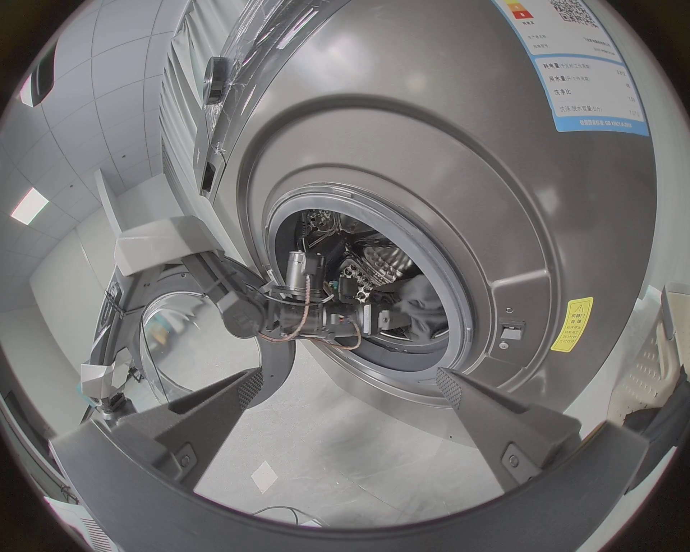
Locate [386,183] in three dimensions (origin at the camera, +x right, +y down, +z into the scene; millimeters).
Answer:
(29, -65, 121)

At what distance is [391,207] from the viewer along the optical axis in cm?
13.0

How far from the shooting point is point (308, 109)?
0.358 ft

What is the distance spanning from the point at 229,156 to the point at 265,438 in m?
0.861

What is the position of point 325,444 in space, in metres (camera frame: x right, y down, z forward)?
(-0.062, 0.535, 0.461)

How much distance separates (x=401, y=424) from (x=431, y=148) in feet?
2.055

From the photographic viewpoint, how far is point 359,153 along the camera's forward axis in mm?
117

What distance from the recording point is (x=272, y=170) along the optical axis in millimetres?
181

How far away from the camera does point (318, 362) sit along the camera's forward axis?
54.2cm

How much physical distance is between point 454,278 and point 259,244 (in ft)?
1.036

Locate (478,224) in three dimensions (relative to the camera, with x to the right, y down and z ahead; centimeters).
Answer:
(8.1, -3.1, 9.7)

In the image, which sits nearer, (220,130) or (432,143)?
(432,143)

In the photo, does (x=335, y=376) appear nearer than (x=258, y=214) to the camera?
No

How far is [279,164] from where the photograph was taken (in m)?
0.171

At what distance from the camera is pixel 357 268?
1.998 feet

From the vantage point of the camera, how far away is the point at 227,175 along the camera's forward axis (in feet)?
0.741

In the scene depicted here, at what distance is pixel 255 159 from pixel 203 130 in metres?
0.144

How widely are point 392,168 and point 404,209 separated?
1.18 inches

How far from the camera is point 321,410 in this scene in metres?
0.580

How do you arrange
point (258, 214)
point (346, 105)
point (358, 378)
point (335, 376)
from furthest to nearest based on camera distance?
point (335, 376)
point (358, 378)
point (258, 214)
point (346, 105)

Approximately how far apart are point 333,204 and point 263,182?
0.385 ft

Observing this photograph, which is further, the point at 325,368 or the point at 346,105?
the point at 325,368

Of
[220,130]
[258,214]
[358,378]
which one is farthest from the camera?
[358,378]
